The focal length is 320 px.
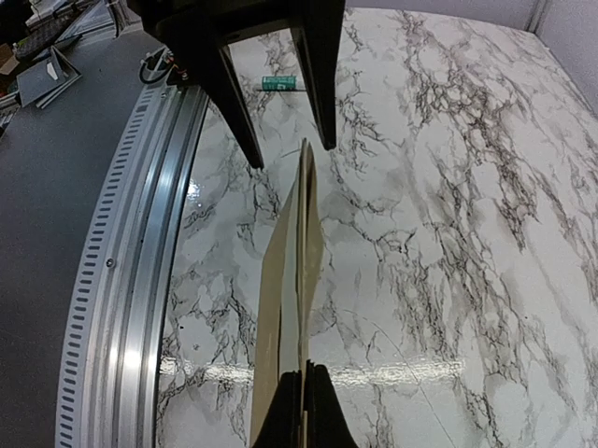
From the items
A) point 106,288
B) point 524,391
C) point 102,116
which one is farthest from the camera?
point 102,116

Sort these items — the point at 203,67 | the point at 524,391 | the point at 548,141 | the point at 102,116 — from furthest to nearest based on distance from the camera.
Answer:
the point at 102,116 → the point at 548,141 → the point at 524,391 → the point at 203,67

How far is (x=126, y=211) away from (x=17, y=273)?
197mm

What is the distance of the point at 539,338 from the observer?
0.25 metres

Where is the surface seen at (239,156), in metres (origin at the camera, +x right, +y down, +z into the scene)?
(-0.062, -0.080, 0.381)

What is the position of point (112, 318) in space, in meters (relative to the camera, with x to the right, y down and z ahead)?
(-0.189, 0.102, 0.296)

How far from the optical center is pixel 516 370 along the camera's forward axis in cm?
24.2

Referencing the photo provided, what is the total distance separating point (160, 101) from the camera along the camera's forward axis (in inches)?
17.75

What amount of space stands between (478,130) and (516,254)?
0.18 meters

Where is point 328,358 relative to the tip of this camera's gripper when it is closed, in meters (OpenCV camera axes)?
(0.032, 0.069, 0.174)

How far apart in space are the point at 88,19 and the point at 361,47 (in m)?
0.83

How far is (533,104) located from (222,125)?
19.71 inches

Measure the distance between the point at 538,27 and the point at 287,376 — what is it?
37.06 inches

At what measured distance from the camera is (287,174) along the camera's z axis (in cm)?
36.3

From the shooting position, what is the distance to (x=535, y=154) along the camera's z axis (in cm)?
36.0

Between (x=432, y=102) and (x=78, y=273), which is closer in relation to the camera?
(x=78, y=273)

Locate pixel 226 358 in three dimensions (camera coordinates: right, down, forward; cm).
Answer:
(-5.9, 12.4, 27.2)

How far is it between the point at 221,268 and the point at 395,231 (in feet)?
0.59

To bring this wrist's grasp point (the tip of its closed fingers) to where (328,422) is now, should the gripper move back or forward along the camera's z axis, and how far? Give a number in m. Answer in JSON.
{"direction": "back", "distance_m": 0.028}

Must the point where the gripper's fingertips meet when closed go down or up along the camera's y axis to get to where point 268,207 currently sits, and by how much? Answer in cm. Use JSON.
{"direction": "up", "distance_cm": 6.7}

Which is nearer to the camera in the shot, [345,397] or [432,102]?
[345,397]

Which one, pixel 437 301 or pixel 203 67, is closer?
pixel 203 67

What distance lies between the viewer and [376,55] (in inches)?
18.47

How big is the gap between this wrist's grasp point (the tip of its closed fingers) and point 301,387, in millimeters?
9

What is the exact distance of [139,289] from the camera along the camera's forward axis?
1.019 ft

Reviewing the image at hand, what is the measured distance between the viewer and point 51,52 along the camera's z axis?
1.901ft

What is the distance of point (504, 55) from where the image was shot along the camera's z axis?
477 millimetres
